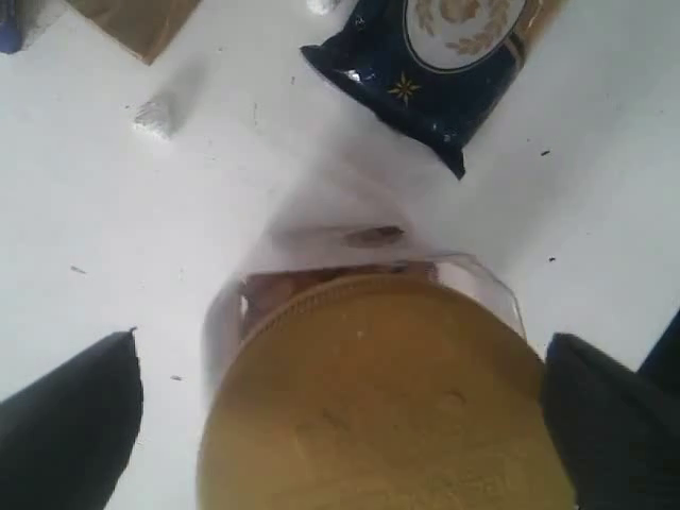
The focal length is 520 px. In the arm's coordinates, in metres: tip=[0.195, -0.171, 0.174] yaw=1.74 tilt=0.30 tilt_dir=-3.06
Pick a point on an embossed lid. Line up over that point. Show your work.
Embossed lid: at (380, 392)
Where the gripper would land: (346, 371)
Error right in the picture ~ 0.008 m
Error up in the picture ~ -0.003 m
Picture right, in the arm's axes = (cos(yaw), sin(yaw)) = (cos(1.74), sin(1.74)) = (-0.168, 0.986)
Picture up, in the arm's axes = (-sin(yaw), cos(yaw)) = (-0.986, -0.168)
Move = error right * picture right + error up * picture up = 0.008 * (-0.168, 0.986) + (-0.003) * (-0.986, -0.168) = (0.002, 0.008) m
New position = tip + move = (0.195, -0.171) + (0.002, 0.008) = (0.197, -0.163) m
Length of the move = sqrt(0.002**2 + 0.008**2) = 0.008 m
Lined up to begin with (within 0.02 m)? 0.008 < 0.02, so yes
